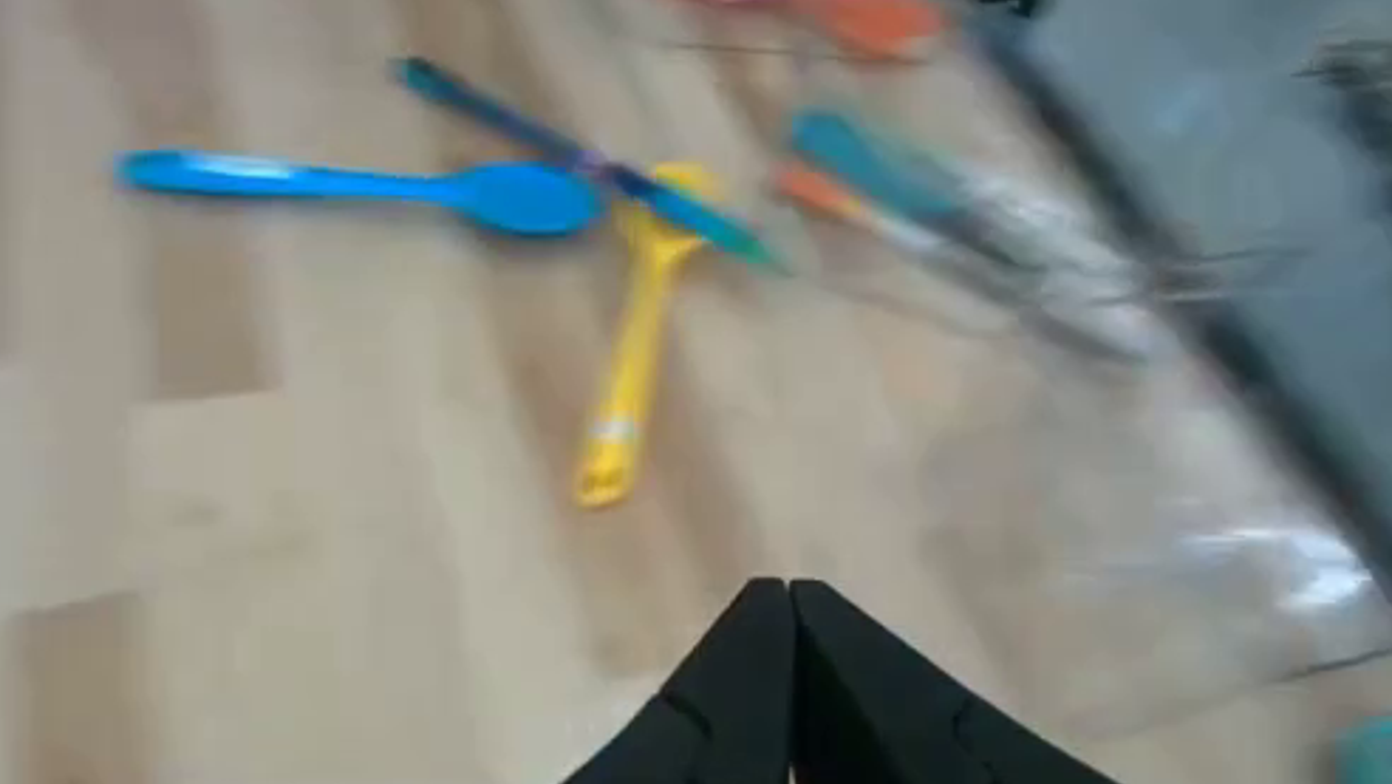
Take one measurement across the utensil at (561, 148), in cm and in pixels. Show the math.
Real span ≈ 22.1 cm
Edges: (398, 65), (778, 259)
Span in the image = sqrt((778 - 398)^2 + (259 - 65)^2) = 427 px
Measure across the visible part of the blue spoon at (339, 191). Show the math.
Real span ≈ 20.2 cm
Edges: (127, 183), (597, 202)
Span in the image = sqrt((597 - 127)^2 + (202 - 183)^2) = 470 px
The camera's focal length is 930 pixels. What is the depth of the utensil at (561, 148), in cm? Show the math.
Distance from the camera = focal length * real span / span in the image = 930 * 22.1 / 427 = 48.1 cm
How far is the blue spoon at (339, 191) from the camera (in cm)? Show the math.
Distance from the camera = focal length * real span / span in the image = 930 * 20.2 / 470 = 40.0 cm
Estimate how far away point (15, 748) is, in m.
0.269
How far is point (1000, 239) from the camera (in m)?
0.540
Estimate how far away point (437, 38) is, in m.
0.499
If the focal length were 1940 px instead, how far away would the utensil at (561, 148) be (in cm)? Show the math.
Distance from the camera = focal length * real span / span in the image = 1940 * 22.1 / 427 = 100.4 cm
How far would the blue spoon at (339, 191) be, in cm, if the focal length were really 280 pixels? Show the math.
Distance from the camera = focal length * real span / span in the image = 280 * 20.2 / 470 = 12.0 cm
